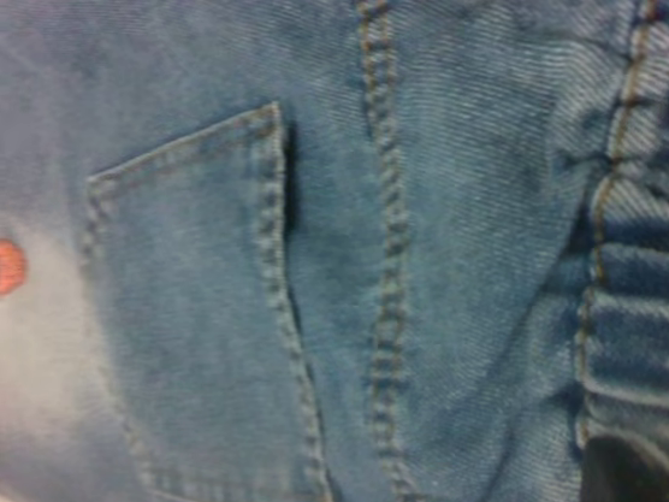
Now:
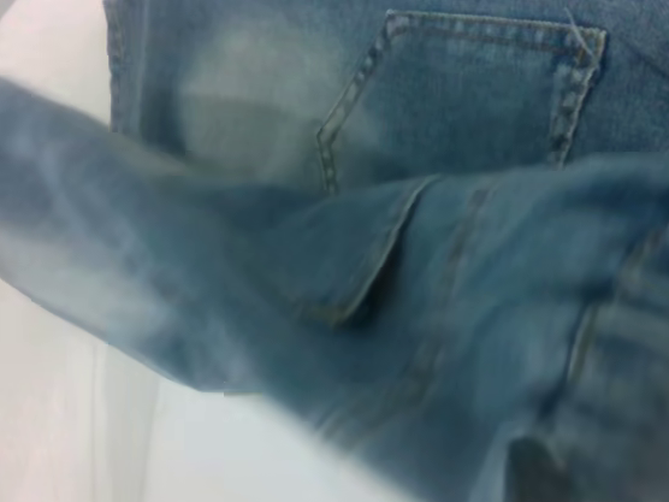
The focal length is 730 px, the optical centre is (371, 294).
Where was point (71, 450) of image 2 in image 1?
out of view
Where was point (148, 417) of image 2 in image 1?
out of view
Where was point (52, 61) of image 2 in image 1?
out of view
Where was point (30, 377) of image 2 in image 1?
out of view
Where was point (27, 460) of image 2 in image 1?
out of view
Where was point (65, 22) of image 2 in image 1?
out of view
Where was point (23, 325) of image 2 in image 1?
out of view
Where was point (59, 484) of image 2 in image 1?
out of view
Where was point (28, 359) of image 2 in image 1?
out of view
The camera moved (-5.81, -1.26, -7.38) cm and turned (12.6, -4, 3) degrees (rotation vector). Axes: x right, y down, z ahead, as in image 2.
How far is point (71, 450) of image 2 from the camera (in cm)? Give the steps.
Same point in image 1: out of view, so can't triangulate
Depth by eye ≈ 59.9 cm
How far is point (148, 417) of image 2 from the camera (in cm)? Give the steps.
Same point in image 1: out of view, so can't triangulate
Depth by eye ≈ 49.8 cm
